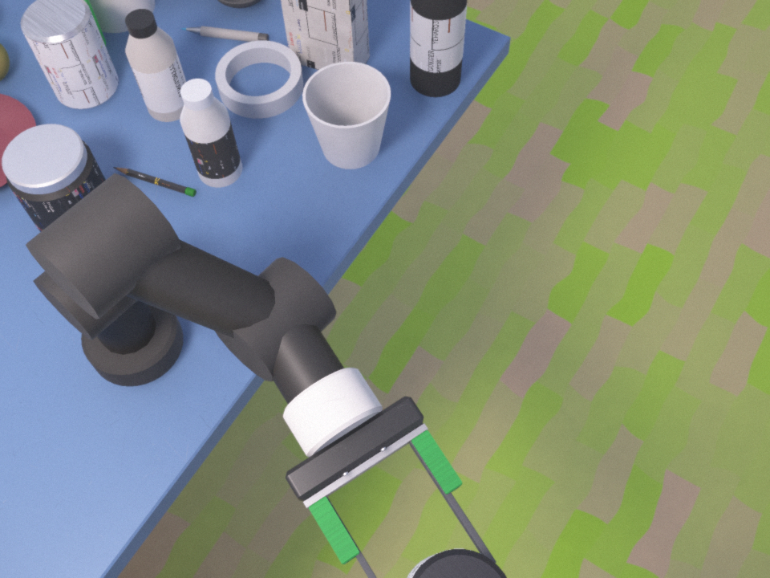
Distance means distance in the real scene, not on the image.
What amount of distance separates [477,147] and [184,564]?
102.7 centimetres

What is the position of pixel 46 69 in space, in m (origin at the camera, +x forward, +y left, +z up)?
(0.917, 0.372, 0.241)

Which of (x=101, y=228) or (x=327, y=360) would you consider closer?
(x=101, y=228)

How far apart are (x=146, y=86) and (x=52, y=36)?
4.12 inches

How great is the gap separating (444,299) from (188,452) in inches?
36.36

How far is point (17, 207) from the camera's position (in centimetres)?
90.2

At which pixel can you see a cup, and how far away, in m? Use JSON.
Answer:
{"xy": [348, 106], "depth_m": 0.926}

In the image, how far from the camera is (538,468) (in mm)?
1456

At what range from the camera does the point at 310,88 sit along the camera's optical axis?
0.88m

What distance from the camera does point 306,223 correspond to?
884 mm

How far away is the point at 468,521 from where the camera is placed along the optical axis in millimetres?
618

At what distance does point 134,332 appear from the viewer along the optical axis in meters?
0.75

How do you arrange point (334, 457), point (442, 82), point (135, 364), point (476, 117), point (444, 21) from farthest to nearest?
1. point (476, 117)
2. point (442, 82)
3. point (444, 21)
4. point (135, 364)
5. point (334, 457)

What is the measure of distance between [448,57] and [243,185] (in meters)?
0.27

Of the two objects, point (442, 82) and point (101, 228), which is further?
point (442, 82)

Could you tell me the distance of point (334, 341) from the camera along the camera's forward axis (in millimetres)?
1587

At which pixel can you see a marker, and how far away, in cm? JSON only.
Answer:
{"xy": [228, 34], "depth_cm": 101.2}

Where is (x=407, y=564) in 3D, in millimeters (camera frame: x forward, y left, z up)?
(1380, -37, -456)

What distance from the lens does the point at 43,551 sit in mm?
720
